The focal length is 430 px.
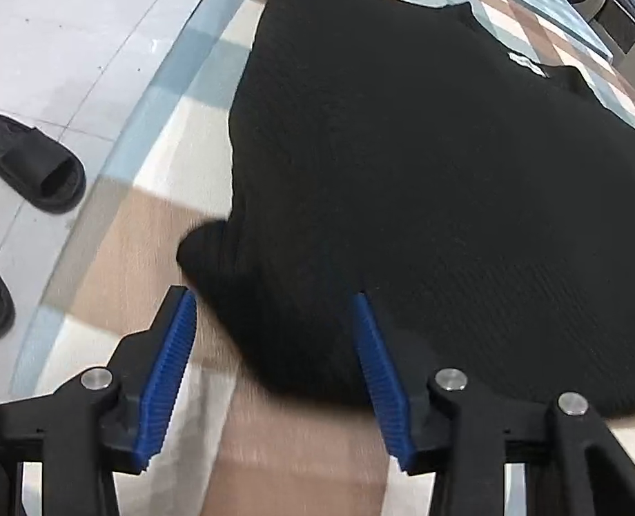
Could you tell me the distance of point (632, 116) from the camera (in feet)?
1.817

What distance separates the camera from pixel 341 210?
0.698 feet

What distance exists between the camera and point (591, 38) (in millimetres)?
1234

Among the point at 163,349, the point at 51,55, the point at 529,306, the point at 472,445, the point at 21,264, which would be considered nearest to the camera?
the point at 472,445

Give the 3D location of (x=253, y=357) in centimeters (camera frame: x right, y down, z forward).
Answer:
(-2.7, 4.4, 18.1)

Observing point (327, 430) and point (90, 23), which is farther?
point (90, 23)

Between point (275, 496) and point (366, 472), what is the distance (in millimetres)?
43

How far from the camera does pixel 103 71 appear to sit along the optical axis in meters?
0.936

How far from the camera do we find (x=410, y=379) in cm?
8.7

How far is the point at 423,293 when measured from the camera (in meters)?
0.211

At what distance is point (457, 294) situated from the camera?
0.217 m

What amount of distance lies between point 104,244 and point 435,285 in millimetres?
164

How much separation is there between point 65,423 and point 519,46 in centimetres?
62.6

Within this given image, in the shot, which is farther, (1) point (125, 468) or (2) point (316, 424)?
(2) point (316, 424)

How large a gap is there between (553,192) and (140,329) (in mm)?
291

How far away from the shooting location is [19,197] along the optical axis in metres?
0.704

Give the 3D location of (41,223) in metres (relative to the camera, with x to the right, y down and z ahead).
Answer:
(-0.531, -0.050, 0.704)
